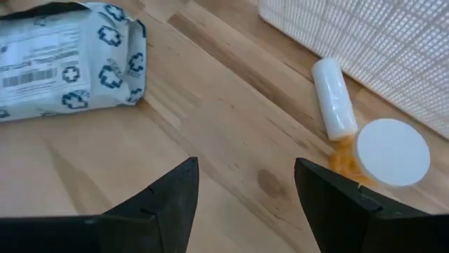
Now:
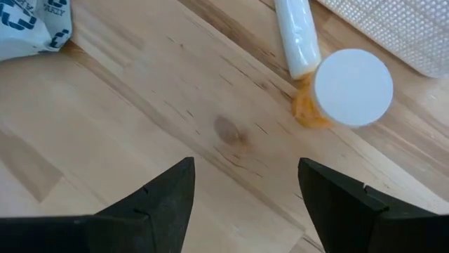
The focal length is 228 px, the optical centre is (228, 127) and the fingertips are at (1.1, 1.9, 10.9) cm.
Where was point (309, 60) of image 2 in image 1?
[346, 124]
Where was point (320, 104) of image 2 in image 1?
[363, 163]
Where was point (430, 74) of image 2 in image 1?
out of view
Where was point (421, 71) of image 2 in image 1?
out of view
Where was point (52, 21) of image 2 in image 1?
[131, 82]
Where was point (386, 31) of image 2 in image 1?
[415, 104]
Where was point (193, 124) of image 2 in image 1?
[239, 175]
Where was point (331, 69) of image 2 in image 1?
[371, 135]
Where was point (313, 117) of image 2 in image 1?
[353, 175]
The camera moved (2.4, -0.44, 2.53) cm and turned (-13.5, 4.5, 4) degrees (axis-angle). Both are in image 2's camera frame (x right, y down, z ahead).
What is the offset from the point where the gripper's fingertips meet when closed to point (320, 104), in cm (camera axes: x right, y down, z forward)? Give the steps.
In image 1: (363, 163)
Lens distortion: small
With the camera's turn undone = (363, 163) rotated by (13.5, -4.5, -4) degrees = (340, 100)
Shift in x = 340 - 320 = 20 px
Pixels from centre = 340 - 228 = 112 px
Depth = (focal length * move right - pixels from centre * move ahead) / shift = (228 * 2.4 - 112 * 2.53) / 20 = (547.2 - 283.36) / 20 = 263.84 / 20 = 13.2 cm
Right of the camera = (x - centre x) * depth / focal length = (320 - 228) * 13.2 / 228 = 5.3 cm
Down from the camera = (y - centre y) * depth / focal length = (104 - 127) * 13.2 / 228 = -1.3 cm
Offset = (right, down, depth) - fingertips = (5.3, -1.3, 13.2) - (1.1, 1.9, 10.9) = (4.2, -3.2, 2.3) cm
If I closed now, would that point be between the fingertips? no
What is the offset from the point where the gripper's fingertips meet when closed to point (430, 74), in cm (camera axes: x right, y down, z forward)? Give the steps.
In image 1: out of view, so can't triangulate
Depth: about 18.3 cm
Right of the camera: about 16.4 cm
Down from the camera: about -4.3 cm
Offset = (right, down, depth) - fingertips = (16.4, -4.3, 18.3) - (1.1, 1.9, 10.9) = (15.3, -6.2, 7.4) cm
If I closed now, would that point be between the fingertips? no
